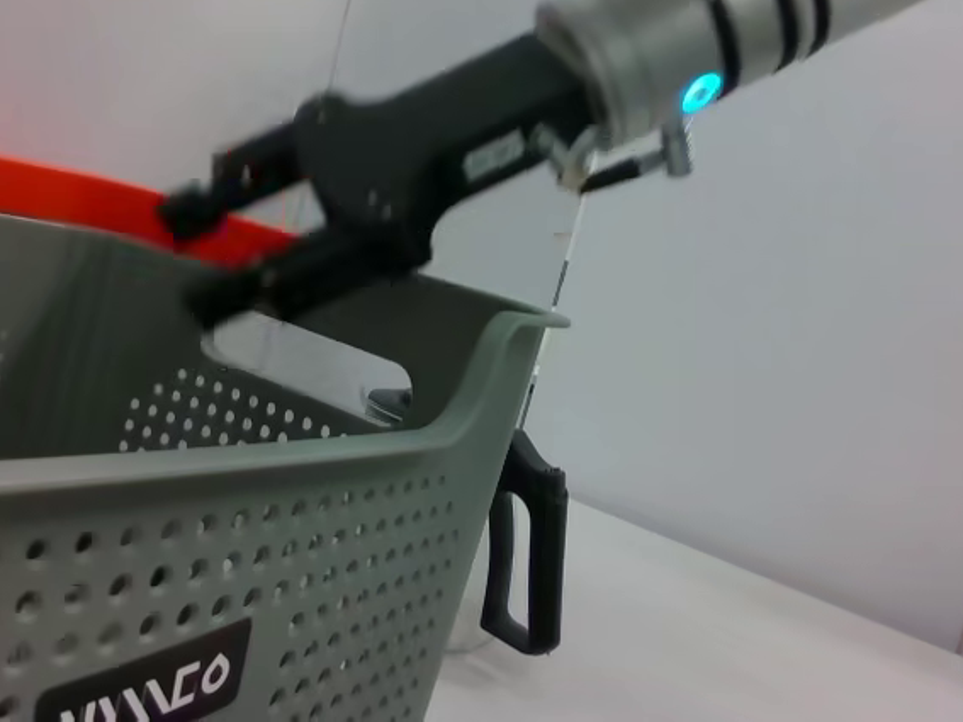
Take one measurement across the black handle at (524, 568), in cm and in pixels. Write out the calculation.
Physical size ~ 10.1 cm
Edges: (519, 650), (533, 445)
Apparent size = sqrt((533 - 519)**2 + (650 - 445)**2) = 205 px
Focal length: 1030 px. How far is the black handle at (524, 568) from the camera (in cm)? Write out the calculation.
Distance from the camera = focal length * physical size / apparent size = 1030 * 10.1 / 205 = 50.7 cm
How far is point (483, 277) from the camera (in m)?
0.825
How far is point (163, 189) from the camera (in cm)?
52.3
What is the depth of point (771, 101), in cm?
86.4
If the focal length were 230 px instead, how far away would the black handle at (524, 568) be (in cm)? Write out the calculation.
Distance from the camera = focal length * physical size / apparent size = 230 * 10.1 / 205 = 11.3 cm
